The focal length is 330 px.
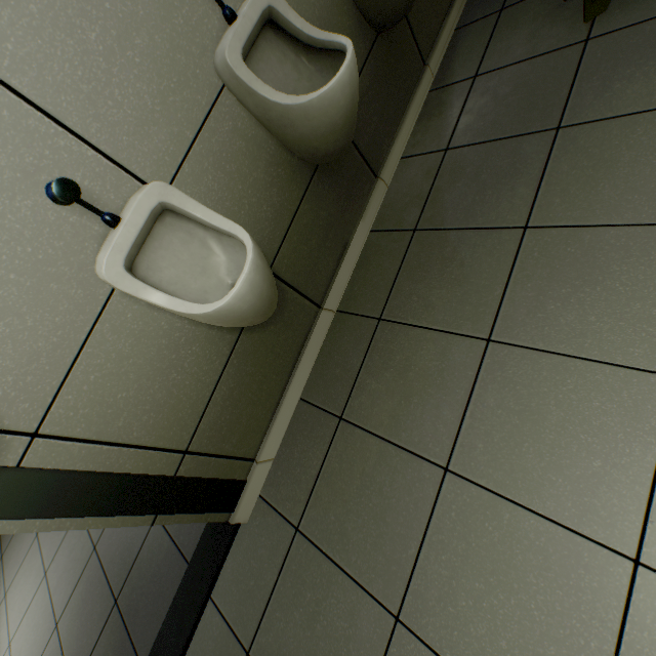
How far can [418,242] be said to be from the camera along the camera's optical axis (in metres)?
1.62

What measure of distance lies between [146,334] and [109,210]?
0.40 meters

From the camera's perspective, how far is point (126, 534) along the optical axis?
6.89 feet

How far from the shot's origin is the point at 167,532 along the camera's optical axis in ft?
6.18

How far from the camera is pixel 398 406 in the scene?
53.5 inches

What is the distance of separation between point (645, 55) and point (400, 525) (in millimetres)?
2072

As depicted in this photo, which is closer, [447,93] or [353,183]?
[353,183]

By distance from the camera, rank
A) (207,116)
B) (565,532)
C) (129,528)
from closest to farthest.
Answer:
(565,532) → (207,116) → (129,528)

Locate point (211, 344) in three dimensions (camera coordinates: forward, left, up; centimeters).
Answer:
(130, 46, -7)

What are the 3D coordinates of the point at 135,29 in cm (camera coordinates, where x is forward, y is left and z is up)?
(95, 56, 87)

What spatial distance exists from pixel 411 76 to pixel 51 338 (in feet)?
7.20

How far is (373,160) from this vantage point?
1.80 meters

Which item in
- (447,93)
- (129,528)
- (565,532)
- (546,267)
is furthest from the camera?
(129,528)

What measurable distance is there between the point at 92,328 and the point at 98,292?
0.11 m

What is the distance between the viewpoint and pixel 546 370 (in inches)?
43.3

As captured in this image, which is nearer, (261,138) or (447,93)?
(261,138)

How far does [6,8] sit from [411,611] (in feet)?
6.50

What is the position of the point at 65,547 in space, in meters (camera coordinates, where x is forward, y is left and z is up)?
(2.48, 1.99, -1.66)

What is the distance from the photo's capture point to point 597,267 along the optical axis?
3.71 feet

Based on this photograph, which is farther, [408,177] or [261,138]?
[408,177]

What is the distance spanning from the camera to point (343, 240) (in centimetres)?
175

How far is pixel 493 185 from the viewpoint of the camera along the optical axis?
4.91 ft

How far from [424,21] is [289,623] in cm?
309
